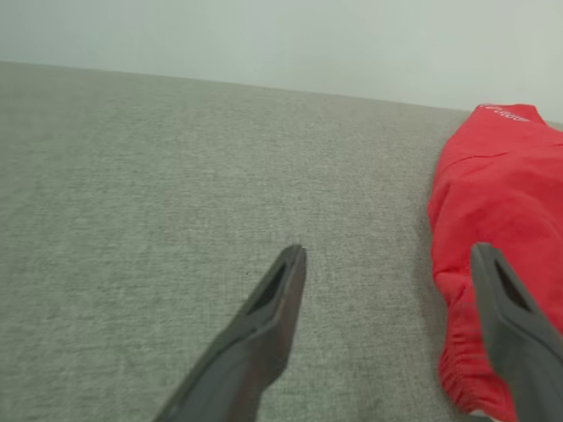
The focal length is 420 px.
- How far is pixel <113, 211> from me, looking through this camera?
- It's 208mm away.
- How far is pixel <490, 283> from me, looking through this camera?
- It's 82mm away.
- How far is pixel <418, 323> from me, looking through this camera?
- It's 169mm away.
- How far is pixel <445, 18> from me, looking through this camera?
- It's 508mm away.
